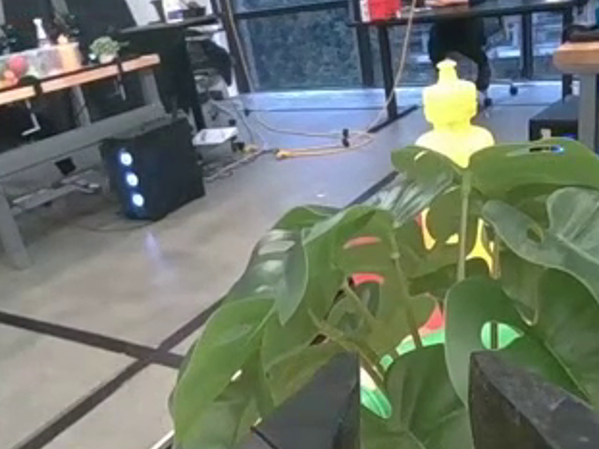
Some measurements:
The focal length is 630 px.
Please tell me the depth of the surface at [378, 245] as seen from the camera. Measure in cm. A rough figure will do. 21 cm from the camera.
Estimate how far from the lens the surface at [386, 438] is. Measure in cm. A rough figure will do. Somewhere near 18 cm.
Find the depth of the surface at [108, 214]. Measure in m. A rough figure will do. About 3.97 m.
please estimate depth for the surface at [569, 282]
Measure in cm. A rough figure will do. It's roughly 16 cm from the lens.
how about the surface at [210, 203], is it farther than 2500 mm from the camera yes
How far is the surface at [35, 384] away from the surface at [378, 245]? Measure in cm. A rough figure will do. 234 cm or so.
